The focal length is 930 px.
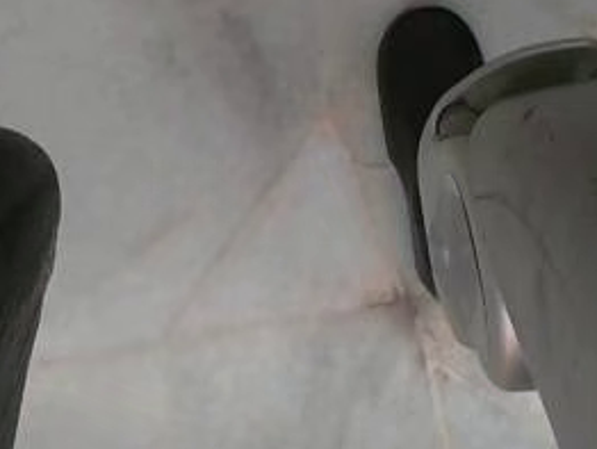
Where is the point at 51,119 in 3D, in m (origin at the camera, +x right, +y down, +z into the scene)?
(-0.153, -0.065, 0.570)

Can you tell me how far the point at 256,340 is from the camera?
60.7cm

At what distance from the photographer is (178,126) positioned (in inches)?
22.46

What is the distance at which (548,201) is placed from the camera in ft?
0.540

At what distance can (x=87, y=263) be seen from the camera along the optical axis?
59.4cm

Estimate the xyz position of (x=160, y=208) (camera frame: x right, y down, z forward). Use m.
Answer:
(-0.086, -0.011, 0.584)

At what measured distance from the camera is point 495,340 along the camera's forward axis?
0.311 metres

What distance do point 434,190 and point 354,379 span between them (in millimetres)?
301

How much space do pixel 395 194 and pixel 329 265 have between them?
0.061m

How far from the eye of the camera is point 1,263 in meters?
0.081

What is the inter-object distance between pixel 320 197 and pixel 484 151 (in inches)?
14.31

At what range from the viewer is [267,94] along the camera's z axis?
56.5 cm

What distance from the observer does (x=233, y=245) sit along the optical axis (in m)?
0.590

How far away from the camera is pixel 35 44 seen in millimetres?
557

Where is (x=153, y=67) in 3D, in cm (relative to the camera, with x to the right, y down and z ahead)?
(-8.8, -9.6, 56.1)
